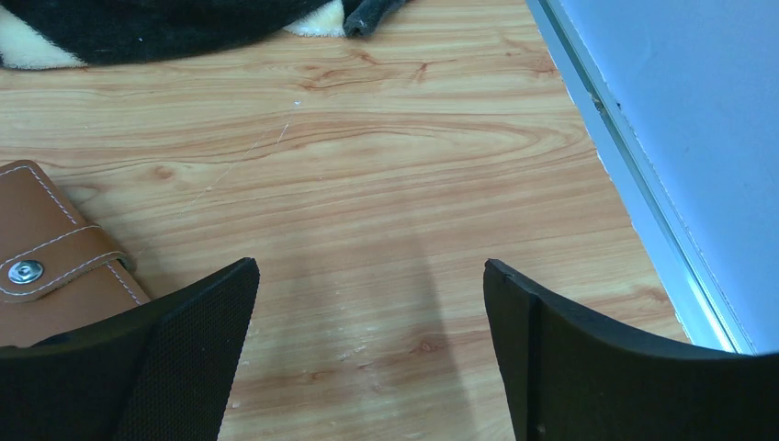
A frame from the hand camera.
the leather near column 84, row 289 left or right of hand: left
